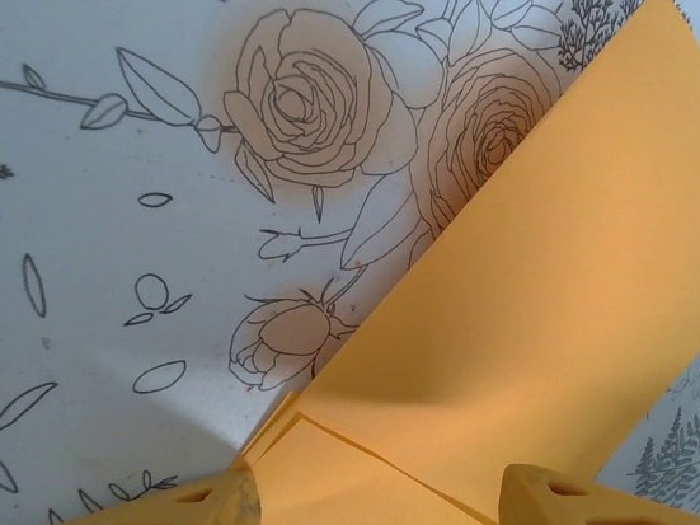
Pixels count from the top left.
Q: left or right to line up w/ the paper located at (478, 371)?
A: right
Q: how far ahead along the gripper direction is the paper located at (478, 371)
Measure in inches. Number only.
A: 1.0
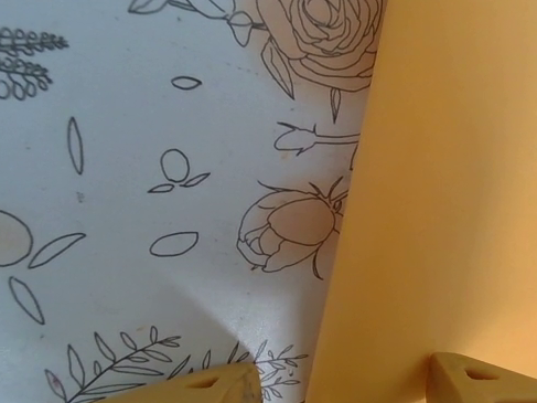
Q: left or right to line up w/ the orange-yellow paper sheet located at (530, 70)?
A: right
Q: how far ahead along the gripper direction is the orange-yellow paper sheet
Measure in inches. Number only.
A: 0.7
